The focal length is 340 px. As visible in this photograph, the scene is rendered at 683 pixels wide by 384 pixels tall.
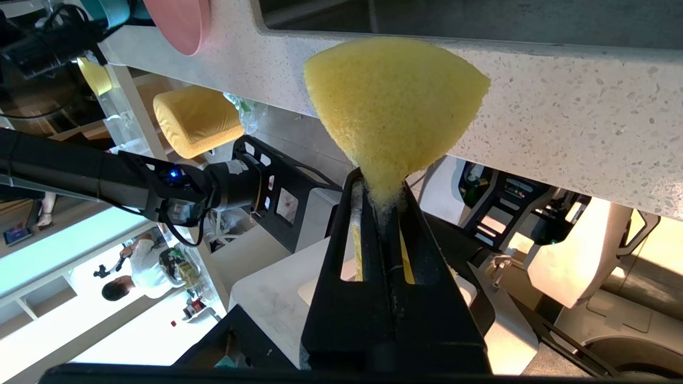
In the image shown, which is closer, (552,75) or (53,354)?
(552,75)

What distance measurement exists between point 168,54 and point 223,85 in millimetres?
189

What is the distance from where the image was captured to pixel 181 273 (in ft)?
5.206

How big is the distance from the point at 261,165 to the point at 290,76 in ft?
0.733

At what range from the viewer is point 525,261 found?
102.1 centimetres

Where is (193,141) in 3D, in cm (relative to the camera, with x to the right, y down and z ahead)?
(-87.8, -31.1, 202.2)

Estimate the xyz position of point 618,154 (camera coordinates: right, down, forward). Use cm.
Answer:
(18.7, -2.7, 22.9)

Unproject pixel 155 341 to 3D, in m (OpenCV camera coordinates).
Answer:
(-1.694, 1.341, 3.095)

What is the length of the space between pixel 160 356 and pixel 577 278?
3263 millimetres

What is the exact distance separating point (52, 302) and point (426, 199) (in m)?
4.322

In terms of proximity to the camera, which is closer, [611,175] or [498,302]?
[611,175]

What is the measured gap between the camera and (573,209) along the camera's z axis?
907 mm

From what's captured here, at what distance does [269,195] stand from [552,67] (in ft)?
1.625

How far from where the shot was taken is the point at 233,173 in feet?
1.959

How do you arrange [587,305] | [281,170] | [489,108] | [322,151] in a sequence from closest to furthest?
[489,108] → [281,170] → [587,305] → [322,151]

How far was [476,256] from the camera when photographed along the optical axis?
50.9 cm

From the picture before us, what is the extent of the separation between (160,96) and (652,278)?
2.369m

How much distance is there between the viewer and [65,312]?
11.322ft

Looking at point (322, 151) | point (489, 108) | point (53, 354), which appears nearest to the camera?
point (489, 108)

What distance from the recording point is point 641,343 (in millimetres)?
894

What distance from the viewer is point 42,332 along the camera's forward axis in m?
3.272

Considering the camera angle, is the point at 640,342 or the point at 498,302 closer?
the point at 498,302

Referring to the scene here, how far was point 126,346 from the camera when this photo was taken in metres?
3.066
